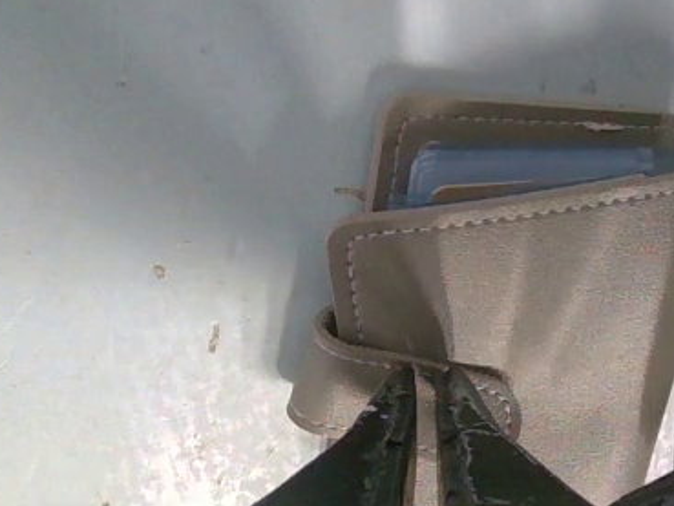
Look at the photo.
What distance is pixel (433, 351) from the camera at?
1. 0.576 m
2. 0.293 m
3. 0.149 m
3. 0.149 m

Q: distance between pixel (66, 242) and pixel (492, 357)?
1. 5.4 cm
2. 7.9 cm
2. 7.9 cm

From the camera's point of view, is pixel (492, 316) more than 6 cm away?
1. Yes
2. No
1. Yes

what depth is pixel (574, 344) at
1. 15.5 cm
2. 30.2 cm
1. 15.5 cm

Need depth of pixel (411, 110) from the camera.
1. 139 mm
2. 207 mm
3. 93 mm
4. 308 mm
1. 139 mm

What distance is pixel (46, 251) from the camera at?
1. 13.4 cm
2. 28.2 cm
1. 13.4 cm

